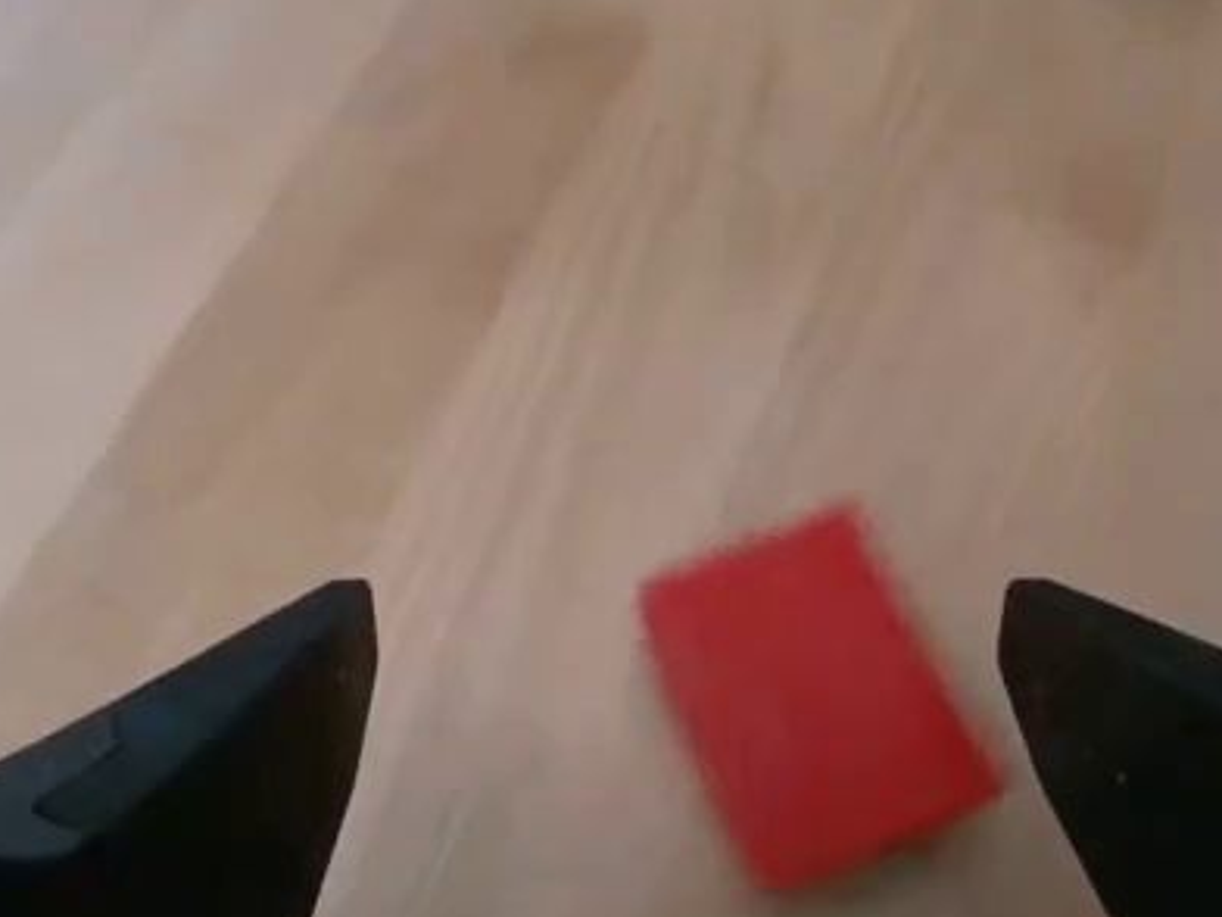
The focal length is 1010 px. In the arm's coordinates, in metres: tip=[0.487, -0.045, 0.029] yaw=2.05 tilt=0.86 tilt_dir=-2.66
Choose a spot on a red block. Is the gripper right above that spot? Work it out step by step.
Red block: at (846, 768)
Going straight down, the gripper lands at: (675, 667)
Gap right in the image: about 0.018 m
Gap up in the image: about -0.011 m
Image right, in the arm's axes = (cos(yaw), sin(yaw)) = (cos(2.05), sin(2.05)) = (-0.461, 0.887)
Image up, in the arm's axes = (-sin(yaw), cos(yaw)) = (-0.887, -0.461)
Move = gap right * image right + gap up * image up = 0.018 * (-0.461, 0.887) + (-0.011) * (-0.887, -0.461) = (0.001, 0.021) m
Target = tip + move = (0.487, -0.045) + (0.001, 0.021) = (0.488, -0.024) m
Length of the move = sqrt(0.001^2 + 0.021^2) = 0.021 m
Lined up (within 0.02 m)? 0.021 >= 0.02, so no
